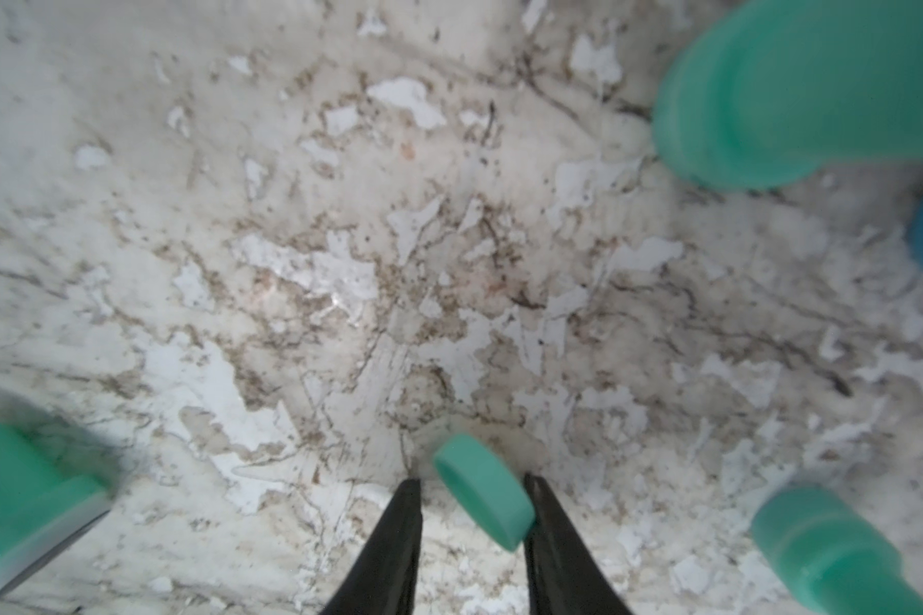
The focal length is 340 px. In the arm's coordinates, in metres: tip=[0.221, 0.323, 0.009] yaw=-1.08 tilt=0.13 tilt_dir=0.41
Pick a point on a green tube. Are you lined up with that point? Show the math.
Green tube: pixel (807, 84)
Going straight down, the gripper lands at: (465, 502)
Offset right in the image ≈ 0.040 m
Offset up in the image ≈ 0.088 m
Image right, in the arm's axes = (cos(yaw), sin(yaw)) = (cos(-1.08), sin(-1.08)) = (0.471, -0.882)
Image up, in the arm's axes = (-sin(yaw), cos(yaw)) = (0.882, 0.471)
Move = offset right × image right + offset up × image up = 0.040 × (0.471, -0.882) + 0.088 × (0.882, 0.471) = (0.096, 0.006) m
Goal = tip + move = (0.221, 0.323) + (0.096, 0.006) = (0.317, 0.329) m
Distance to move = √(0.096² + 0.006²) = 0.096 m
Lined up (within 0.02 m)? 0.096 ≥ 0.02, so no
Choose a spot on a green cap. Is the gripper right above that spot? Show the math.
Green cap: pixel (507, 509)
Going straight down, the gripper lands at: (465, 502)
Offset right in the image ≈ 0.009 m
Offset up in the image ≈ 0.013 m (measured parallel to the ground, though from here the point appears below the landing spot)
Image right, in the arm's axes = (cos(yaw), sin(yaw)) = (cos(-1.08), sin(-1.08)) = (0.471, -0.882)
Image up, in the arm's axes = (-sin(yaw), cos(yaw)) = (0.882, 0.471)
Move = offset right × image right + offset up × image up = 0.009 × (0.471, -0.882) + 0.013 × (0.882, 0.471) = (0.016, -0.002) m
Goal = tip + move = (0.221, 0.323) + (0.016, -0.002) = (0.237, 0.321) m
Distance to move = √(0.016² + (-0.002)²) = 0.016 m
Lined up (within 0.02 m)? 0.016 < 0.02, so yes
